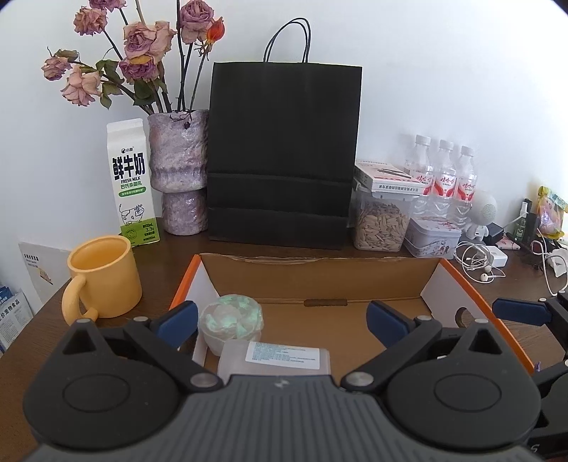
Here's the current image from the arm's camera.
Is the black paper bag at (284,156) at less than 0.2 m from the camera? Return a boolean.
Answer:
false
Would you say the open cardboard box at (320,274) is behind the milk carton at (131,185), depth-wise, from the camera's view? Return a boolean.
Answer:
false
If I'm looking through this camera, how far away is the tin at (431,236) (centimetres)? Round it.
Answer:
approximately 45 cm
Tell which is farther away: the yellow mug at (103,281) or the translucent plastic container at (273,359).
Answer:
the yellow mug
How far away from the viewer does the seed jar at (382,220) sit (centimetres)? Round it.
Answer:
approximately 46 cm
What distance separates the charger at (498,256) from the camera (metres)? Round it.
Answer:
approximately 0.43 m
